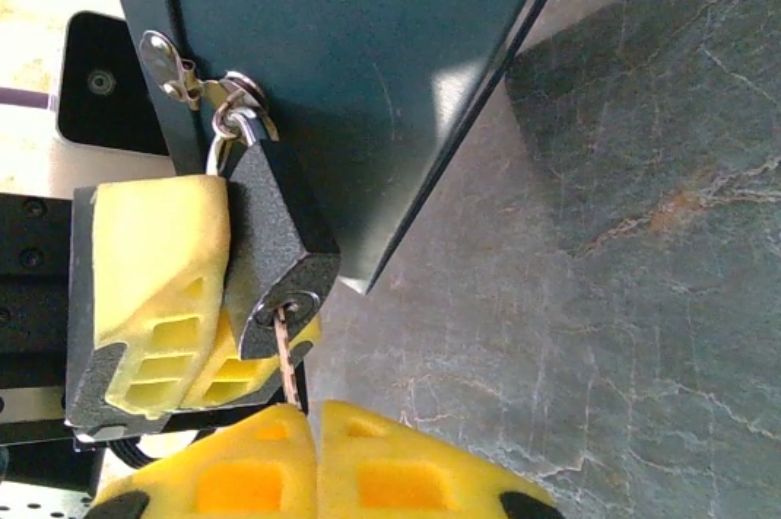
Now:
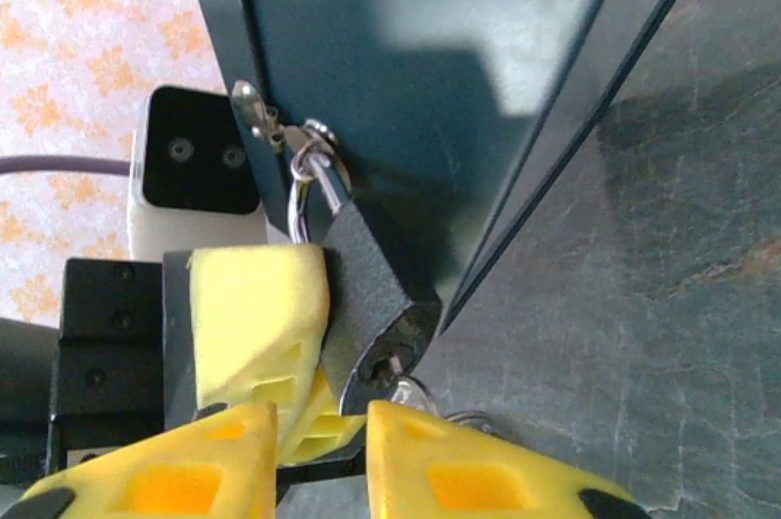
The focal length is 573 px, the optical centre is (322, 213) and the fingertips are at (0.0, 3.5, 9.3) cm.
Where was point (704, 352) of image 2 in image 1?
[613, 311]
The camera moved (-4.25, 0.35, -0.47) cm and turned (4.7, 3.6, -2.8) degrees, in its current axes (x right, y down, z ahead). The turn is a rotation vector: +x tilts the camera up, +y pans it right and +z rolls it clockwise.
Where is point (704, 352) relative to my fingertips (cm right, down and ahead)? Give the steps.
In image 1: (613, 311)
Lens distortion: small
Corrected for the turn = (613, 311) rotated by (-4.7, -3.6, 2.8) degrees = (568, 370)
Shift in x = 568 - 704 = -136 px
Pixels from centre = 568 - 322 = 246 px
Depth = (focal length * move right - pixels from centre * move ahead) / shift = (573 * (-4.25) - 246 * (-0.47)) / (-136) = (-2435.25 - (-115.62)) / (-136) = -2319.63 / (-136) = 17.1 cm
Right of the camera = (x - centre x) * depth / focal length = (704 - 322) * 17.1 / 573 = 11.4 cm
Down from the camera = (y - centre y) * depth / focal length = (352 - 213) * 17.1 / 573 = 4.1 cm
Offset = (right, down, depth) - fingertips = (11.4, 4.1, 17.1) - (0.0, 3.5, 9.3) = (11.4, 0.6, 7.8) cm
Would the fingertips close on that exact spot? no
